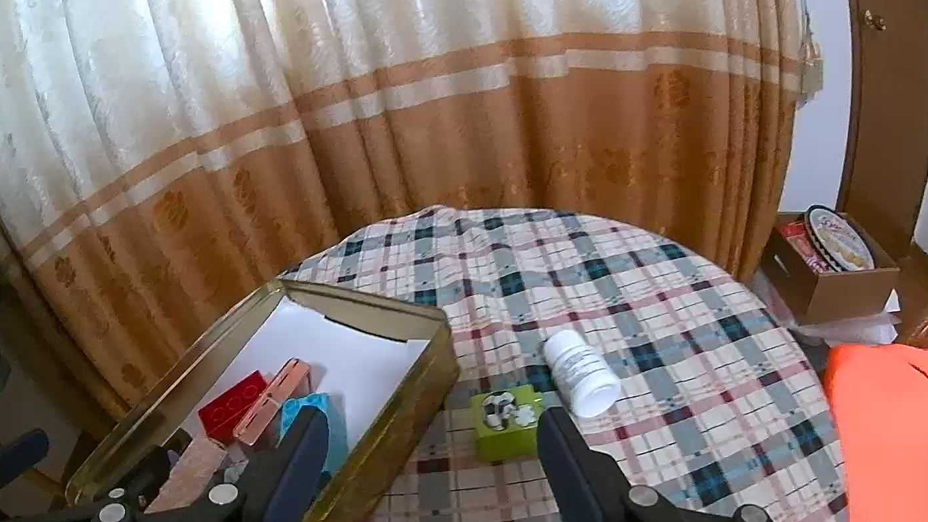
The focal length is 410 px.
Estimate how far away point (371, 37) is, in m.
0.475
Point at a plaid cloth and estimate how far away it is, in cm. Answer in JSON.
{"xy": [658, 434], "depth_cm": 21.9}
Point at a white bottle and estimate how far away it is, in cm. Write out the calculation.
Pixel: (579, 371)
Opposite edges: (557, 389), (601, 355)
Apparent span = sqrt((601 - 557)^2 + (389 - 355)^2) = 56 px
True span ≈ 3.5 cm
Depth = focal length * true span / apparent span = 410 * 3.5 / 56 = 25.6 cm
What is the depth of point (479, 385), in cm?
28.7
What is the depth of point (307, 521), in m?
0.174
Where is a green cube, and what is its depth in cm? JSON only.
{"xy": [504, 416], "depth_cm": 22.7}
